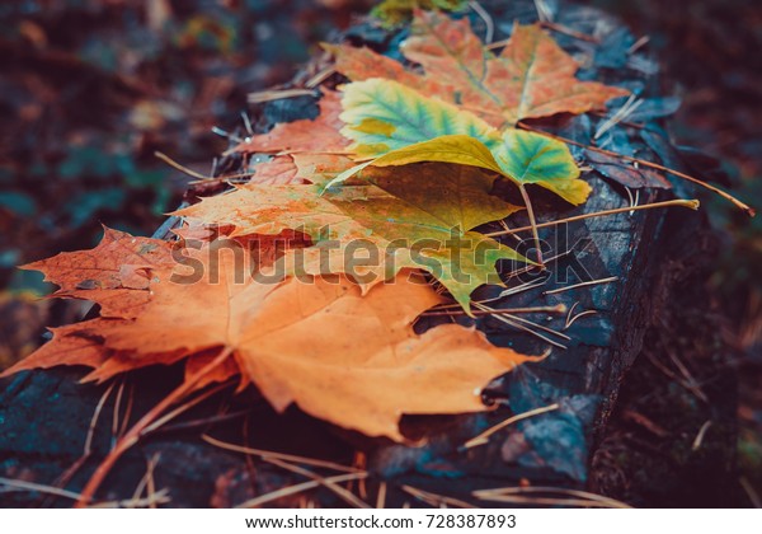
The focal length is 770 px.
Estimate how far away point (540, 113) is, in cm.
32.6
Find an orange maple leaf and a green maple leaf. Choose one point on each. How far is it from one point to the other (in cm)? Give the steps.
Orange maple leaf: pixel (280, 337), depth ≈ 22.1 cm
Green maple leaf: pixel (380, 225), depth ≈ 25.8 cm
Gap in the image plane ≈ 4.5 cm
Depth gap = 25.8 - 22.1 = 3.7 cm
Straight-line distance = √(gap in the image plane² + depth gap²) = √(4.5² + 3.7²) = 5.8 cm
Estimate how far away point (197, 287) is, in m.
0.238
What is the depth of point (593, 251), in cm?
27.0
